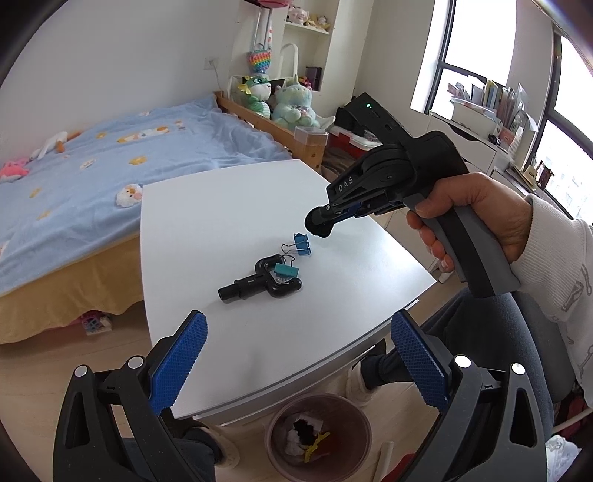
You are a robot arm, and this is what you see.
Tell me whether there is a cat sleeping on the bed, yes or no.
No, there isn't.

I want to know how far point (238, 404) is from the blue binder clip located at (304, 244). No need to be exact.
193 mm

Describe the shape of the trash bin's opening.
The trash bin's opening is round.

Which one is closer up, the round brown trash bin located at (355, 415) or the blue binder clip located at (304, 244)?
the blue binder clip

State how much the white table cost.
I can't tell the table's price from the photo.

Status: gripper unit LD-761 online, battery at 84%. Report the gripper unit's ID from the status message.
The gripper unit's ID is LD-761.

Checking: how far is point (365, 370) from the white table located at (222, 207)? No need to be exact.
539 mm

